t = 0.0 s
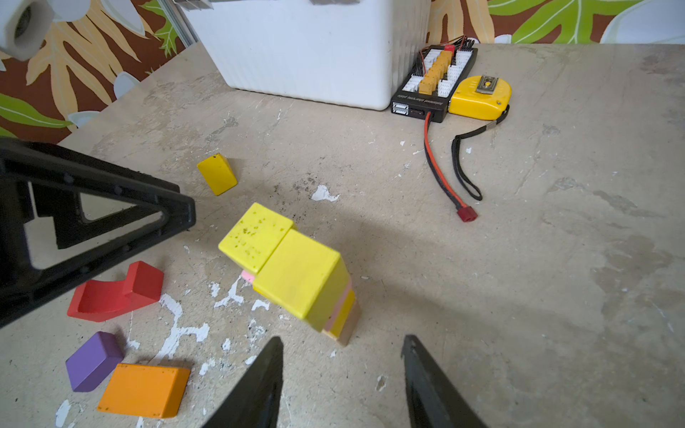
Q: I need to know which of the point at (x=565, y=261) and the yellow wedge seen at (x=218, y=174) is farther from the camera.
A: The yellow wedge seen at (x=218, y=174).
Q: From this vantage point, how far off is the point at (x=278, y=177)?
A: 0.294 m.
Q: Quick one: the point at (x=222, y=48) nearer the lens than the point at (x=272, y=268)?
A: Nope.
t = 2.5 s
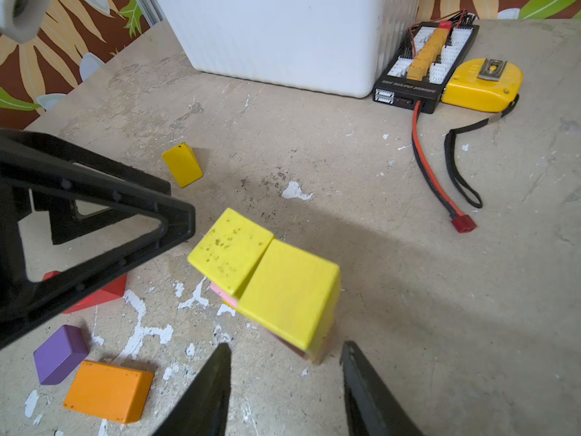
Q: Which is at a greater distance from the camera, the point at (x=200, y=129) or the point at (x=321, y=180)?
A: The point at (x=200, y=129).
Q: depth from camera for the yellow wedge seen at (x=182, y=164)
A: 0.278 m.
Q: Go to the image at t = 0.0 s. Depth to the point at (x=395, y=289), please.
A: 0.197 m.
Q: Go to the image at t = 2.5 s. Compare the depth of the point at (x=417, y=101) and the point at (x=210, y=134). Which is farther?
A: The point at (x=210, y=134).
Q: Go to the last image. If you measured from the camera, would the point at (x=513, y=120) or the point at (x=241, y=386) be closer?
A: The point at (x=241, y=386).
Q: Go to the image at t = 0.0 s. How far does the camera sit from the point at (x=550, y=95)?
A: 0.284 m.
